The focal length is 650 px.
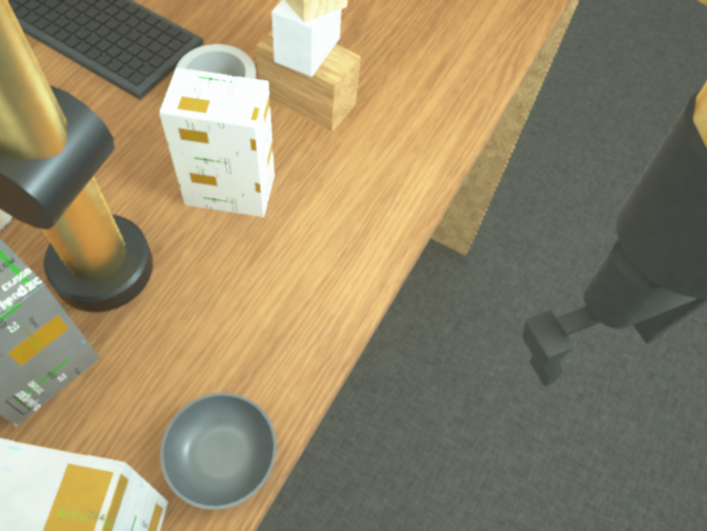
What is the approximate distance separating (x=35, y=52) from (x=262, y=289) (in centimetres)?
48.3

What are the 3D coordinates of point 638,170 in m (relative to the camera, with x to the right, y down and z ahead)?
(0.823, -0.276, 1.893)

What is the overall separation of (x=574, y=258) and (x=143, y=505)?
1440 mm

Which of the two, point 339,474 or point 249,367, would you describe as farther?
point 339,474

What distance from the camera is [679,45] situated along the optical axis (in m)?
2.163

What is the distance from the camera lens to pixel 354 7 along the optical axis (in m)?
0.957

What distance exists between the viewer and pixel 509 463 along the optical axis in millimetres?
1457

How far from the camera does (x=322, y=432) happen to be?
4.793 ft

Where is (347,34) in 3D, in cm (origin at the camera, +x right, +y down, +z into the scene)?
(-0.9, -33.1, 92.9)

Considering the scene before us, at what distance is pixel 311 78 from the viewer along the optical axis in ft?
2.553

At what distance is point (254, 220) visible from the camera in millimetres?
766

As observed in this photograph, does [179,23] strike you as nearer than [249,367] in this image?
No

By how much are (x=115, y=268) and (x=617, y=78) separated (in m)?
1.862

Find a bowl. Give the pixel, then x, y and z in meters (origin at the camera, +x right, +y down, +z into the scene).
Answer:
(218, 451), at (-0.132, 0.181, 0.630)

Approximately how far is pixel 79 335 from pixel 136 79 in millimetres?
383

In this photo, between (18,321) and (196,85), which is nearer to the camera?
(18,321)

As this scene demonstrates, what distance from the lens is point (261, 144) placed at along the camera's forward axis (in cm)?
67.9

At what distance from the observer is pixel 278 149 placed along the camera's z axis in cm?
82.0
